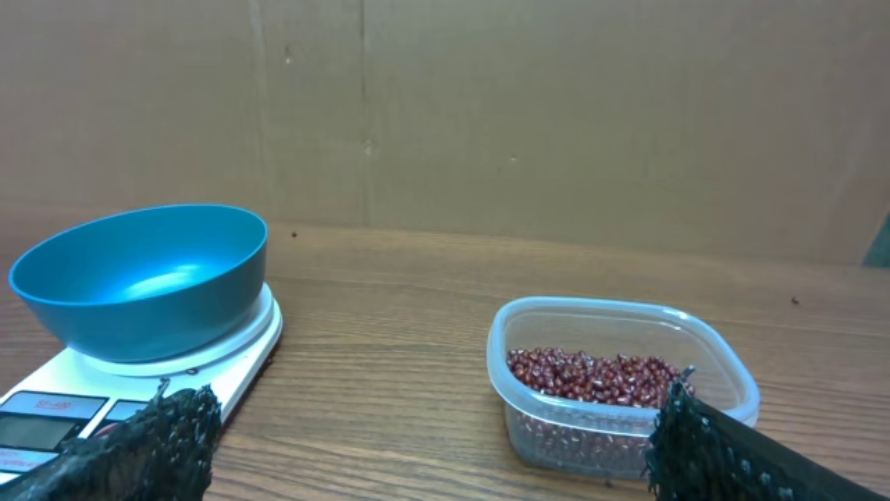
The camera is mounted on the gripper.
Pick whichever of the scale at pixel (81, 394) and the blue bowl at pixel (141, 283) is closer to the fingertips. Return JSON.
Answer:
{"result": "scale"}
